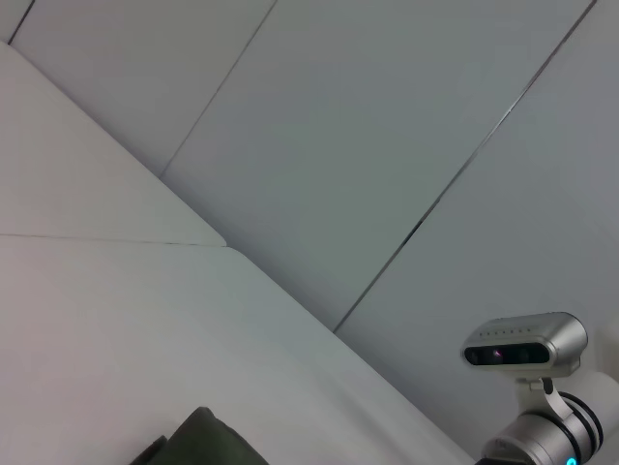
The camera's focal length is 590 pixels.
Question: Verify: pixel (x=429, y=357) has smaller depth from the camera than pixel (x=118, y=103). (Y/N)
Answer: Y

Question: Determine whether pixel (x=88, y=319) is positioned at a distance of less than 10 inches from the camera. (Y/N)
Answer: N

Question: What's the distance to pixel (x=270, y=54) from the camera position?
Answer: About 36 inches from the camera.

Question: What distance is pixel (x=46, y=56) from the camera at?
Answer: The depth is 41 inches.

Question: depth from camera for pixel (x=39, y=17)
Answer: 41 inches from the camera.

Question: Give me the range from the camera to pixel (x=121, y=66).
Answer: Approximately 39 inches.

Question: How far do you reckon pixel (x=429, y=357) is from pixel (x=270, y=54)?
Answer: That's roughly 20 inches.

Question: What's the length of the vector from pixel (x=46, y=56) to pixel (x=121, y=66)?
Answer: Best guess: 6 inches.

